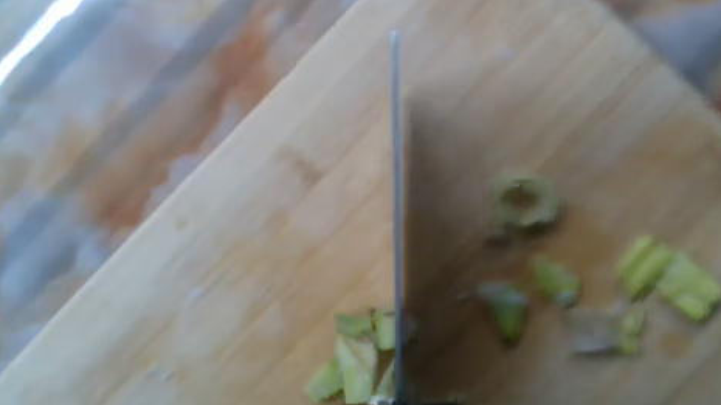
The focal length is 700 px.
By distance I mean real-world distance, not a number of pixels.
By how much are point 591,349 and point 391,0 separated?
0.159m

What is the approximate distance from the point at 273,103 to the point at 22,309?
141mm

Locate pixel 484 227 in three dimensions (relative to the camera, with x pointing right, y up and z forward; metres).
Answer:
(0.049, -0.010, 0.275)

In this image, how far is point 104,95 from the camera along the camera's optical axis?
1.010ft

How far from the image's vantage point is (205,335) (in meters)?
0.285

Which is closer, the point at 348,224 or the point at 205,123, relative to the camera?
the point at 348,224

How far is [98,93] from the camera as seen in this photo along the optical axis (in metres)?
0.308

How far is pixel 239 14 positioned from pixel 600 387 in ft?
0.699

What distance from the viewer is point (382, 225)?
27.9 cm

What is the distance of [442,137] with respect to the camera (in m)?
0.277

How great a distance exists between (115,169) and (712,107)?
252 millimetres

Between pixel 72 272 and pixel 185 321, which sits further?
pixel 72 272

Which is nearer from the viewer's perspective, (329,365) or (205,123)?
(329,365)

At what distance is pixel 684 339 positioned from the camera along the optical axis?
0.874 ft

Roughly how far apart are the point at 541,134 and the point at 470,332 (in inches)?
3.30

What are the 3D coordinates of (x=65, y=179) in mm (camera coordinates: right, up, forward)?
(-124, 10, 309)

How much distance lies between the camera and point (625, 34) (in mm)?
271

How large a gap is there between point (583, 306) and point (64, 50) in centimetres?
24.1

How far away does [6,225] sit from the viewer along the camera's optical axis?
12.26 inches

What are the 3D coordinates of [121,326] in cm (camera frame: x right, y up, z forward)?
(-9.5, -5.0, 28.8)

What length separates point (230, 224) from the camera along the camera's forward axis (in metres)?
0.284
